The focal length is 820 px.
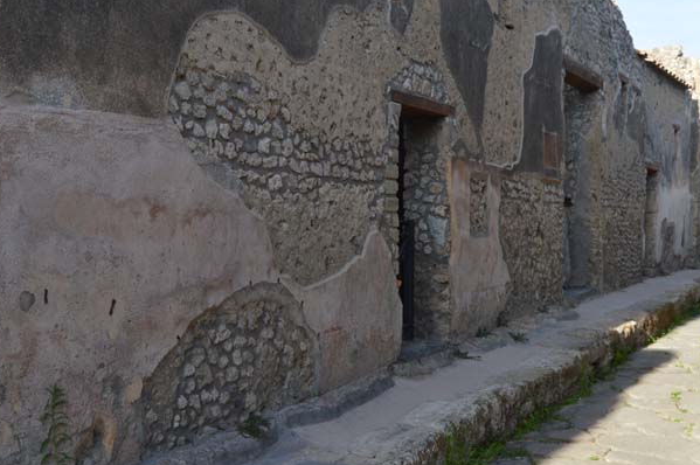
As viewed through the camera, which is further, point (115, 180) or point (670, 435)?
point (670, 435)

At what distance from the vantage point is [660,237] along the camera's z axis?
13565mm

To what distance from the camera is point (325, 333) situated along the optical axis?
14.4 ft

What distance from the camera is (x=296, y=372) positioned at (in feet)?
13.5

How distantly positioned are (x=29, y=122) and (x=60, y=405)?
95 centimetres

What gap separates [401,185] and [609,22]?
18.5 ft

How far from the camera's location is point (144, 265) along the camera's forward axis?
10.2 ft

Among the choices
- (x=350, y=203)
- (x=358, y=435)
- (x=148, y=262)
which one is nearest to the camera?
(x=148, y=262)

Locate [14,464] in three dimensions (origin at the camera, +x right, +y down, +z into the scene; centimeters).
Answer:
(-106, 74, 256)

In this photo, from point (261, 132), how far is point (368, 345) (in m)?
1.61

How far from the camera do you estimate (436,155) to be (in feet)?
19.7

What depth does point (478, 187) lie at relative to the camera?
21.5 feet

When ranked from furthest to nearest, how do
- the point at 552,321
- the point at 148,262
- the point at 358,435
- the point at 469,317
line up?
the point at 552,321 → the point at 469,317 → the point at 358,435 → the point at 148,262

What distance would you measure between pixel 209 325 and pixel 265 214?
0.66 m

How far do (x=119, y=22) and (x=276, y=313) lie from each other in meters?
1.61

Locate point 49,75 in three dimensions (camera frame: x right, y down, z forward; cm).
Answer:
(-100, -52, 268)

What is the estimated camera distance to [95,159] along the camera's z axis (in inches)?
113

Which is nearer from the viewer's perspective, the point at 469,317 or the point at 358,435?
the point at 358,435

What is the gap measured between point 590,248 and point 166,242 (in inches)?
295

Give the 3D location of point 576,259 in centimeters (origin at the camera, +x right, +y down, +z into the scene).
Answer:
(266, 32, 989)

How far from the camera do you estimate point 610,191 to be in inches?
423

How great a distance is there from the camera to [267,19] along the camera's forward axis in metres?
3.90
